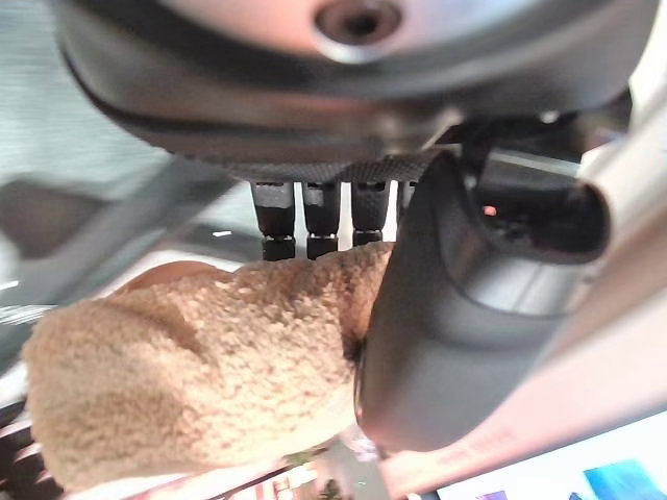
(1) Tell me the distance from the camera to the surface at (461, 216). Use centimeters. Round it.
Solution: 6 centimetres.
(2) Estimate the distance between the camera and the surface at (147, 341). Use centimeters. Round it.
Solution: 10 centimetres.
(3) From this vantage point, how far off is the surface at (482, 100) in centimeters? Round it.
Solution: 5 centimetres.
(4) Let me know the depth of the surface at (524, 207). Use centimeters. Round it.
Solution: 6 centimetres.
(5) Tell me how far into the scene the surface at (436, 183) sits, measured from the camera. Use centimeters. Round it.
Solution: 7 centimetres.
